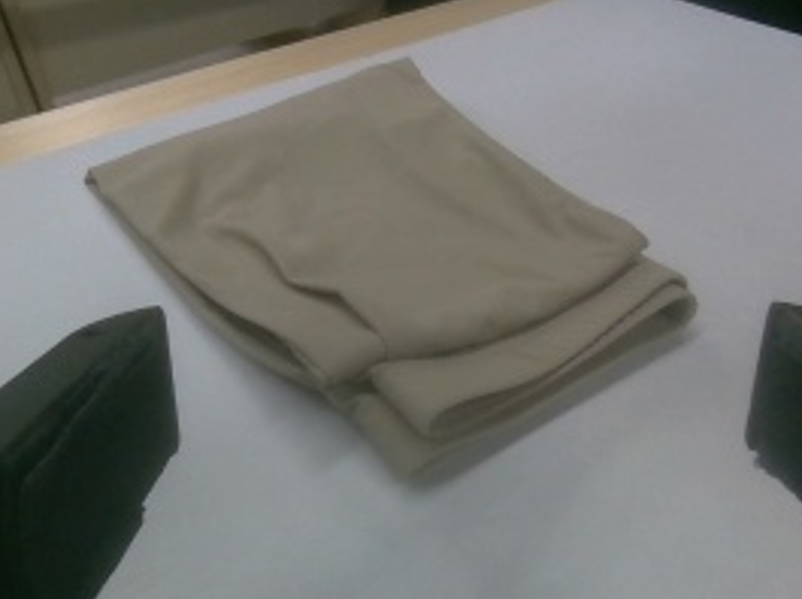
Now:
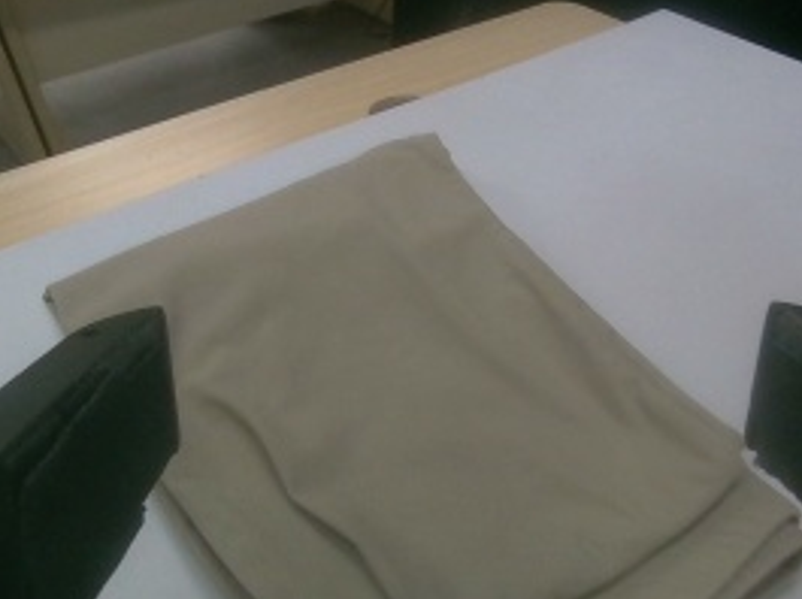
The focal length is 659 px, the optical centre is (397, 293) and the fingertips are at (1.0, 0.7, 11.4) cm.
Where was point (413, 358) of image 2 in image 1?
[386, 202]
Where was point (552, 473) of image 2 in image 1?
[493, 261]
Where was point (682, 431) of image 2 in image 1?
[596, 229]
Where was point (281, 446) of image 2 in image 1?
[281, 254]
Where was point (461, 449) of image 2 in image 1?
[422, 252]
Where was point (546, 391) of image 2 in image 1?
[491, 217]
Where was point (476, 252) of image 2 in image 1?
[438, 132]
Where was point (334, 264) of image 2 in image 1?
[324, 144]
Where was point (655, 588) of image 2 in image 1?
[569, 323]
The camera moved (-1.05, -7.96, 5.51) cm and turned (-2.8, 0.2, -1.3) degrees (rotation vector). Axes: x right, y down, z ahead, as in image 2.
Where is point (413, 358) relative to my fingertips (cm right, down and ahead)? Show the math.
In image 1: (386, 202)
Lens distortion: small
With the camera's turn undone = (386, 202) rotated by (2.8, -0.2, 1.3) degrees = (386, 169)
Disparity in y = 169 − 358 = -189 px
Pixels from centre = 169 − 293 = -124 px
Depth = (focal length × move down − pixels from centre × move ahead) ÷ disparity = (659 × (-7.96) − (-124) × 5.51) ÷ (-189) = (-5245.64 − (-683.24)) ÷ (-189) = -4562.4 ÷ (-189) = 24.1 cm
Right of the camera = (x − centre x) × depth ÷ focal length = (413 − 397) × 24.1 ÷ 659 = 0.6 cm
Down from the camera = (y − centre y) × depth ÷ focal length = (358 − 293) × 24.1 ÷ 659 = 2.4 cm
From the fingertips = (right, down, depth) − fingertips = (0.6, 2.4, 24.1) − (1.0, 0.7, 11.4) = (-0.4, 1.7, 12.7) cm
Would closing now pinch that exact spot? no
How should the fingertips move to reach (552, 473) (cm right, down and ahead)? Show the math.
In image 1: (493, 261)
Lens distortion: small
With the camera's turn undone = (493, 261) rotated by (2.8, -0.2, 1.3) degrees = (492, 231)
Disparity in y = 231 − 473 = -242 px
Pixels from centre = 231 − 293 = -62 px
Depth = (focal length × move down − pixels from centre × move ahead) ÷ disparity = (659 × (-7.96) − (-62) × 5.51) ÷ (-242) = (-5245.64 − (-341.62)) ÷ (-242) = -4904.02 ÷ (-242) = 20.3 cm
Right of the camera = (x − centre x) × depth ÷ focal length = (552 − 397) × 20.3 ÷ 659 = 4.8 cm
Down from the camera = (y − centre y) × depth ÷ focal length = (473 − 293) × 20.3 ÷ 659 = 5.5 cm
From the fingertips = (right, down, depth) − fingertips = (4.8, 5.5, 20.3) − (1.0, 0.7, 11.4) = (3.8, 4.8, 8.9) cm
Would closing now pinch that exact spot? no
